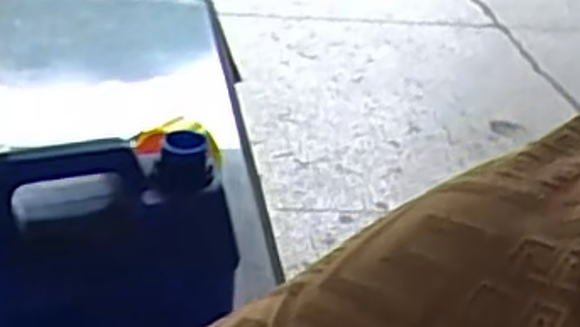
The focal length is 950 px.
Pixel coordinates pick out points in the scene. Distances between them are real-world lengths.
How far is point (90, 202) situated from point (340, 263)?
421 millimetres

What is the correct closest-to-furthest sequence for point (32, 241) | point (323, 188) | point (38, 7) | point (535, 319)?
point (535, 319) → point (32, 241) → point (38, 7) → point (323, 188)

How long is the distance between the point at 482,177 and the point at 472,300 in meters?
0.04

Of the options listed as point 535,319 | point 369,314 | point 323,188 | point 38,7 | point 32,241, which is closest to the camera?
point 535,319

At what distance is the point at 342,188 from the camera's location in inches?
110.72

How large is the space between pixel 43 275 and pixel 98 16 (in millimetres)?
1118

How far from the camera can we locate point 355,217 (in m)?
2.73

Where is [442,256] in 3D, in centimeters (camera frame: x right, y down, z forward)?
(3.7, 2.3, 23.7)

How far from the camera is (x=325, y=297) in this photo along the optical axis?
25.4 centimetres

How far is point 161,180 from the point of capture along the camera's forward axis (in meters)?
0.66

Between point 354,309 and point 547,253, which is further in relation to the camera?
point 354,309

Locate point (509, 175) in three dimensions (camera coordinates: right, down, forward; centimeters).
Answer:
(5.6, 0.3, 24.8)

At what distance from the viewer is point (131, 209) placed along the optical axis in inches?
26.04

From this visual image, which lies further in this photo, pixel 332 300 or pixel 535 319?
pixel 332 300

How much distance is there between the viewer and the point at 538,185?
240 mm

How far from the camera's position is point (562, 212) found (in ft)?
0.75

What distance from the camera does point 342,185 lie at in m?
2.83

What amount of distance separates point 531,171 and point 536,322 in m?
0.04

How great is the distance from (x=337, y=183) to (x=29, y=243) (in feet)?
7.29

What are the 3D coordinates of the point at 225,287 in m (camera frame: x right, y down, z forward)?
(-0.048, 0.091, 0.699)

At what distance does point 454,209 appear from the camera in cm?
24.8

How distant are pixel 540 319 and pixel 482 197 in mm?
41

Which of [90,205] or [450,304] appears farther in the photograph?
[90,205]
